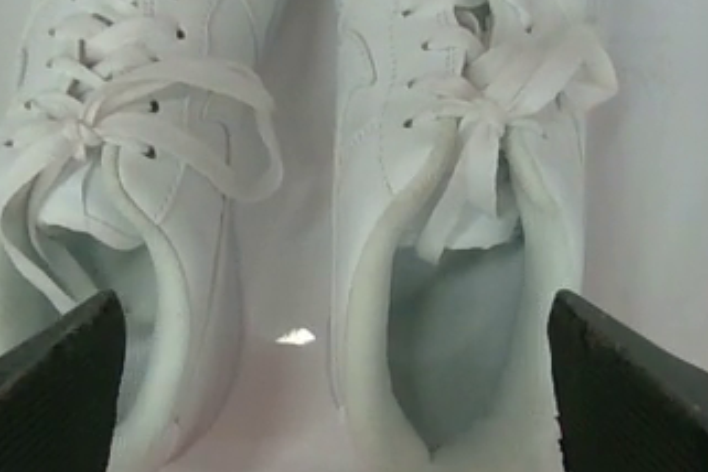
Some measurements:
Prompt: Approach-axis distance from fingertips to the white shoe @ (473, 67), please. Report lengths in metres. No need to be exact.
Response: 0.10

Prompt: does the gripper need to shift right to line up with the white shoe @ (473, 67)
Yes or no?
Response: Yes.

